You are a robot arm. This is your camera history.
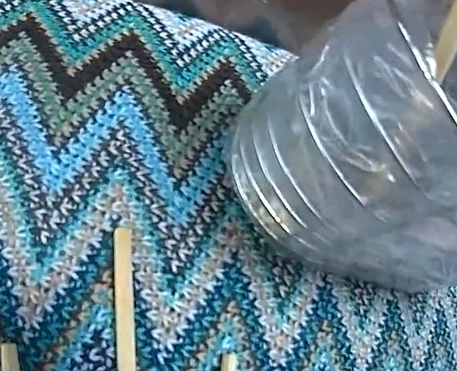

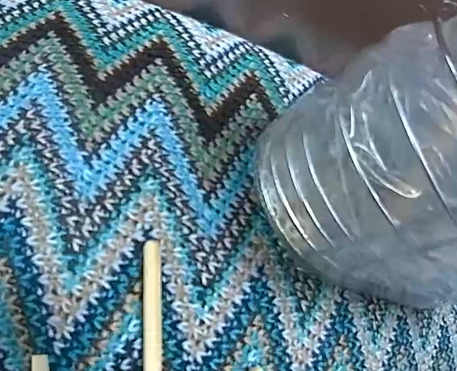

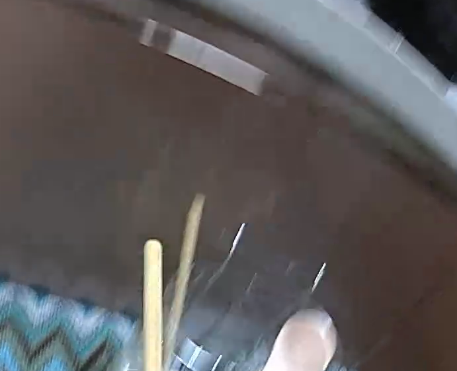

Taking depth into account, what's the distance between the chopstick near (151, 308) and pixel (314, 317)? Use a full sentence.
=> The straight-line distance between the chopstick near (151, 308) and pixel (314, 317) is 8.0 in.
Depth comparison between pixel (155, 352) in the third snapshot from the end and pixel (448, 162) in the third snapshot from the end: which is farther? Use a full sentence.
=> From the camera's viewpoint, the farther of pixel (155, 352) in the third snapshot from the end and pixel (448, 162) in the third snapshot from the end is pixel (155, 352) in the third snapshot from the end.
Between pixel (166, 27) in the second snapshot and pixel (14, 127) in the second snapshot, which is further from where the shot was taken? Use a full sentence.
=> Comparing pixel (166, 27) in the second snapshot and pixel (14, 127) in the second snapshot, the more distant object is pixel (166, 27) in the second snapshot.
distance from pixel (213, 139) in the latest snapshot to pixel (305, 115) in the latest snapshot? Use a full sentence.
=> Pixel (305, 115) in the latest snapshot lies at a distance from pixel (213, 139) in the latest snapshot of about 2.8 in.
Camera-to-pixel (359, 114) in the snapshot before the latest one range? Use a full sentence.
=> The camera sees pixel (359, 114) in the snapshot before the latest one at a depth of 4.5 in.
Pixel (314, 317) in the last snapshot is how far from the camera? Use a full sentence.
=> Measured from the camera, pixel (314, 317) in the last snapshot is 11.6 in away.
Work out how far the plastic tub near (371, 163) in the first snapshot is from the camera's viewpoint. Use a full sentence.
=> The distance from the camera to the plastic tub near (371, 163) in the first snapshot comes out to 4.0 in.
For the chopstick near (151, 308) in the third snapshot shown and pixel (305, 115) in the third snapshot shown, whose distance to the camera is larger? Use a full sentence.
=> As for the chopstick near (151, 308) in the third snapshot shown and pixel (305, 115) in the third snapshot shown, the farther away is pixel (305, 115) in the third snapshot shown.
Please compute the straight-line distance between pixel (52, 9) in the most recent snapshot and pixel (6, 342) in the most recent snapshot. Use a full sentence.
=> Taking depth into account, pixel (52, 9) in the most recent snapshot and pixel (6, 342) in the most recent snapshot are 10.4 in apart.
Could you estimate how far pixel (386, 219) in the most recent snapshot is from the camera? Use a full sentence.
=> Pixel (386, 219) in the most recent snapshot appears at a camera distance of 14.3 in.
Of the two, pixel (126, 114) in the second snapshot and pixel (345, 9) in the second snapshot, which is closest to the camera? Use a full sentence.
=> Comparing how far pixel (126, 114) in the second snapshot and pixel (345, 9) in the second snapshot are from the camera, the nearer is pixel (126, 114) in the second snapshot.
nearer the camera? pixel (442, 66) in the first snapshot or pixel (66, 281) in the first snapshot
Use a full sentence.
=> When pixel (442, 66) in the first snapshot and pixel (66, 281) in the first snapshot are compared by distance to the camera, the closer is pixel (442, 66) in the first snapshot.
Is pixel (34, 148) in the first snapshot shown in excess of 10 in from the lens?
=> No
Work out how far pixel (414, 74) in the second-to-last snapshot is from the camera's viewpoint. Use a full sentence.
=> Pixel (414, 74) in the second-to-last snapshot is at a depth of 3.9 in.
